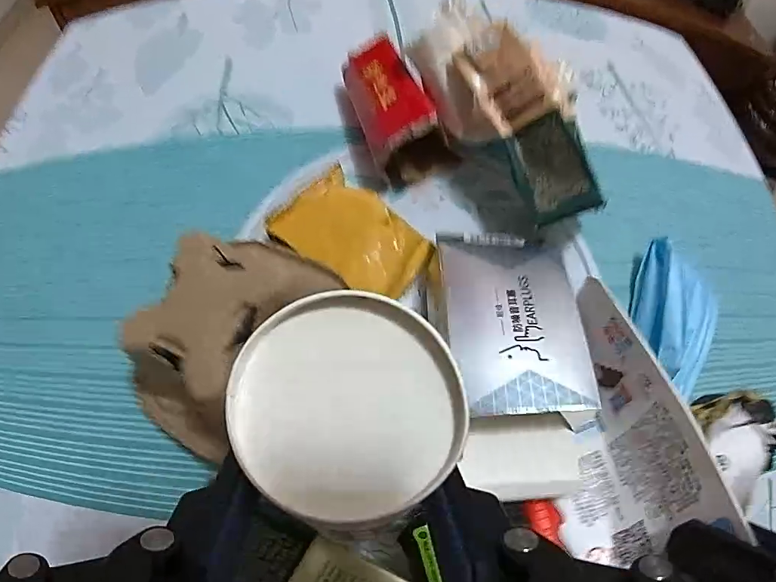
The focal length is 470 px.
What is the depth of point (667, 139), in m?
0.280
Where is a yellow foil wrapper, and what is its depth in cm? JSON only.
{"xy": [343, 228], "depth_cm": 22.0}
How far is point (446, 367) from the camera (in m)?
0.096
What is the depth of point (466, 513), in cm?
8.1
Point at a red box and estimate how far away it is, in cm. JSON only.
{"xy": [398, 115], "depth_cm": 22.2}
